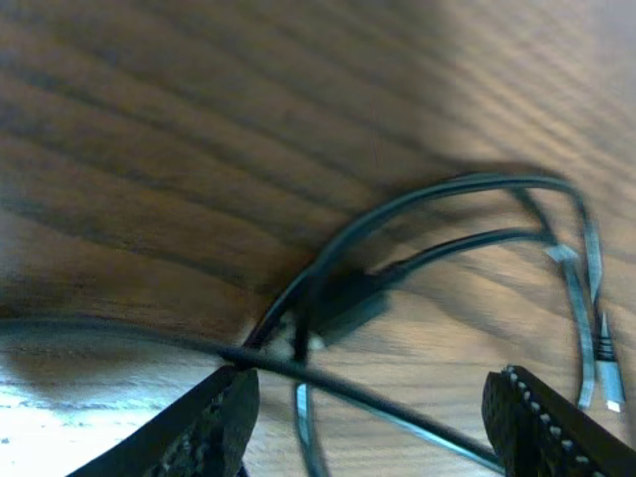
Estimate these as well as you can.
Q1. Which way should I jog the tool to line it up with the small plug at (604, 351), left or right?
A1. right

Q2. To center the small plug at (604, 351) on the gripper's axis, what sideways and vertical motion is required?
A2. 4.2 inches to the right and 2.4 inches down

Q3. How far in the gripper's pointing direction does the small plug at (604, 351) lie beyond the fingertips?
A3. around 3.3 inches

